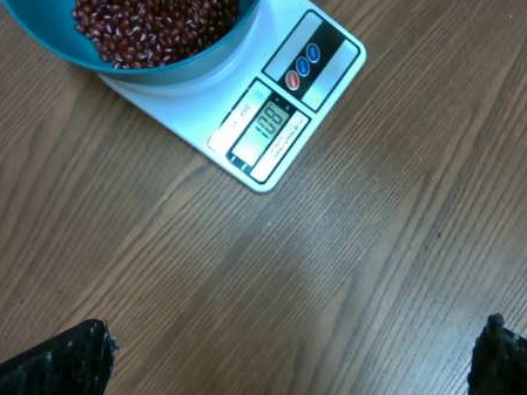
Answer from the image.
1. How far off are the gripper fingertips from the white scale at (245,113)? Measure in cm. Answer in JSON.
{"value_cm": 23.5}
